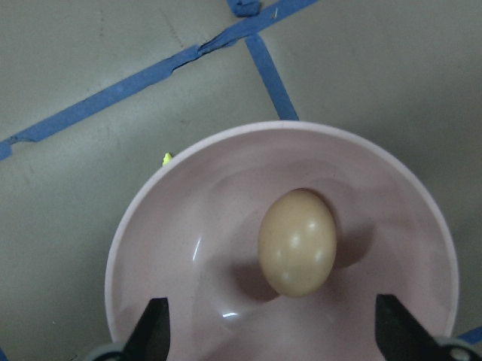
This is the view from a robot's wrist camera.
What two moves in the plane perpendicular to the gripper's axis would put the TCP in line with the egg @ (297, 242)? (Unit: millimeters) In gripper coordinates, pointing the fingers straight at the egg @ (297, 242) calls for a shift of 15 millimeters to the right and 26 millimeters up.
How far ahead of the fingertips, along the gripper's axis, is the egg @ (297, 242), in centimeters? Moving straight along its axis, the tool tip reaches the level of the egg @ (297, 242) after 1.6 centimeters.
